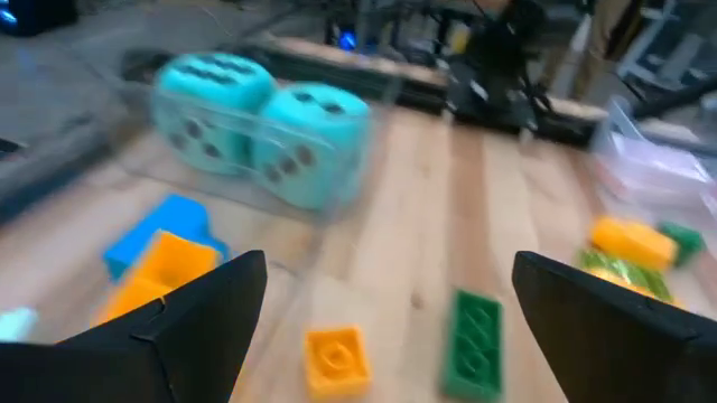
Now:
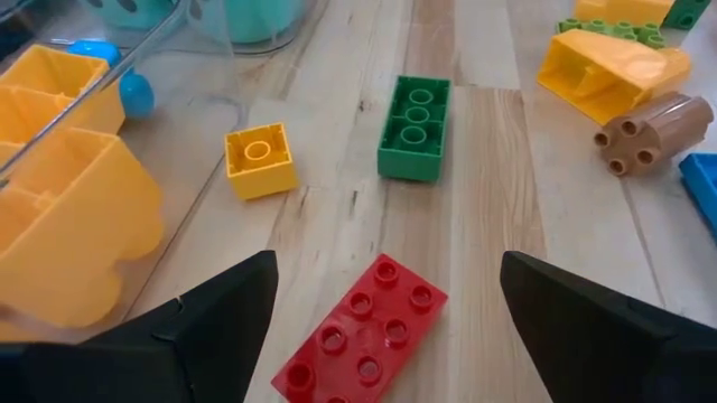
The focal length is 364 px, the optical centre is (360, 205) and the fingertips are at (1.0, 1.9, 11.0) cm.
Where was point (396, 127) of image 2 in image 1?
[459, 347]
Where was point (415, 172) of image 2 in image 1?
[472, 398]
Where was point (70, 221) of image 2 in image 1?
out of view
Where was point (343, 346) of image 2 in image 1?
out of view
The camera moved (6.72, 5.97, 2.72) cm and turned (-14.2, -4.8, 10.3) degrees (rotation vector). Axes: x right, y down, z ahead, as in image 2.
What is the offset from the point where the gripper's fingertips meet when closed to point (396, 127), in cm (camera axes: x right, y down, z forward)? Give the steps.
Match in image 1: (459, 347)
Lens distortion: small
Without the rotation = (459, 347) rotated by (14.2, 4.8, -10.3) degrees = (501, 232)
Parallax in x = 501 - 396 = 105 px
Pixels from centre = 501 - 360 = 141 px
Depth = (focal length · move right - pixels from centre · move ahead) / parallax = (364 · 6.72 - 141 · 2.72) / 105 = (2446.08 - 383.52) / 105 = 2062.56 / 105 = 19.6 cm
Right of the camera = (x - centre x) · depth / focal length = (396 - 360) · 19.6 / 364 = 1.9 cm
Down from the camera = (y - centre y) · depth / focal length = (127 - 205) · 19.6 / 364 = -4.2 cm
From the fingertips = (right, down, depth) - fingertips = (1.9, -4.2, 19.6) - (1.0, 1.9, 11.0) = (0.9, -6.1, 8.6) cm
If I closed now, would that point be between the fingertips? no
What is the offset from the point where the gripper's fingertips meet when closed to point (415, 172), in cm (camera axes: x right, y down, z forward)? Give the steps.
Match in image 1: (472, 398)
Lens distortion: small
Without the rotation = (472, 398) rotated by (14.2, 4.8, -10.3) degrees = (518, 275)
Parallax in x = 518 - 415 = 103 px
Pixels from centre = 518 - 360 = 158 px
Depth = (focal length · move right - pixels from centre · move ahead) / parallax = (364 · 6.72 - 158 · 2.72) / 103 = (2446.08 - 429.76) / 103 = 2016.32 / 103 = 19.6 cm
Right of the camera = (x - centre x) · depth / focal length = (415 - 360) · 19.6 / 364 = 3.0 cm
Down from the camera = (y - centre y) · depth / focal length = (172 - 205) · 19.6 / 364 = -1.8 cm
From the fingertips = (right, down, depth) - fingertips = (3.0, -1.8, 19.6) - (1.0, 1.9, 11.0) = (2.0, -3.7, 8.6) cm
If I closed now, would that point be between the fingertips? no
